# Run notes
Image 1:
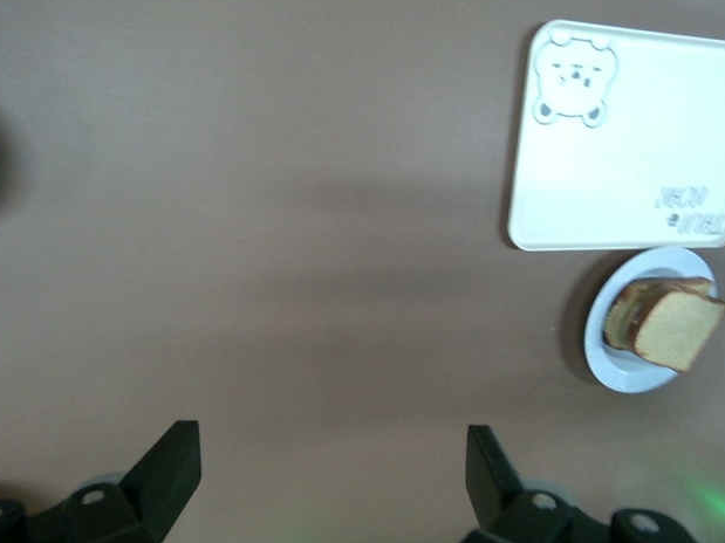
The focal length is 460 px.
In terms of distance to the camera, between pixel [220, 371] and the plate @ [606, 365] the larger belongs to the plate @ [606, 365].
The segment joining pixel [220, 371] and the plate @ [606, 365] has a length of 52.6 centimeters.
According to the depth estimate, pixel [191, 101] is 44.9 centimeters from the camera.
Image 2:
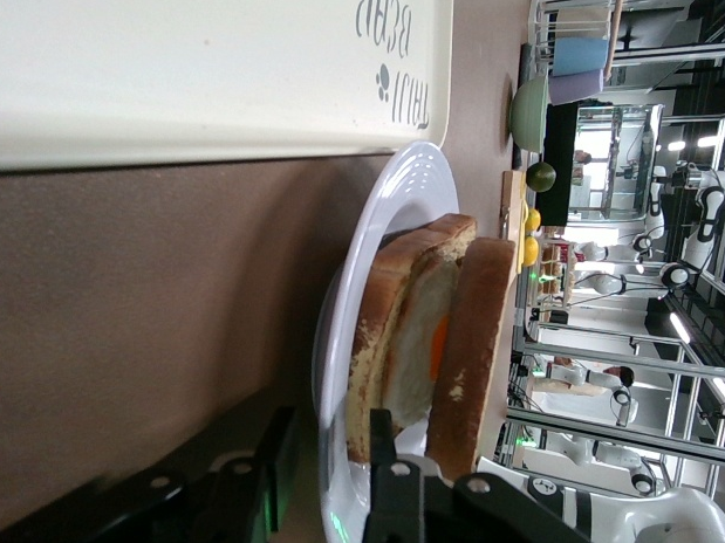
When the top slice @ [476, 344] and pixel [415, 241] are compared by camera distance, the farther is pixel [415, 241].
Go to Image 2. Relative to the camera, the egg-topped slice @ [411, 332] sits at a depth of 20.2 centimeters.
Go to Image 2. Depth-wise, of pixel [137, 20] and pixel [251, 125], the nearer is pixel [137, 20].
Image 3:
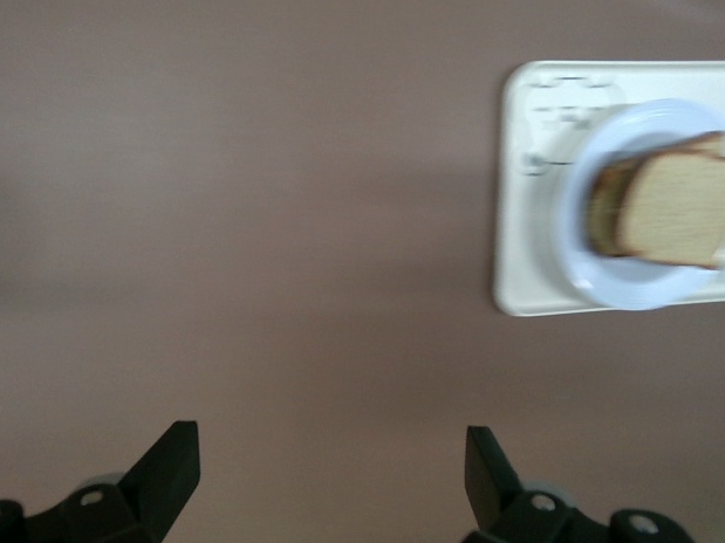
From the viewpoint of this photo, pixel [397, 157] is 45.9 centimeters away.
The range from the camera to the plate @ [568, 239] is 50.3 centimeters.
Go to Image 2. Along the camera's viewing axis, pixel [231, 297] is 15.0 centimeters out.
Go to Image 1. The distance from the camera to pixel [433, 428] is 62.6 centimeters.
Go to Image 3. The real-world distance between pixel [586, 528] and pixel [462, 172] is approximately 40.6 centimeters.
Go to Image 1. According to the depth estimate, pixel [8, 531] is 9.6 centimeters from the camera.
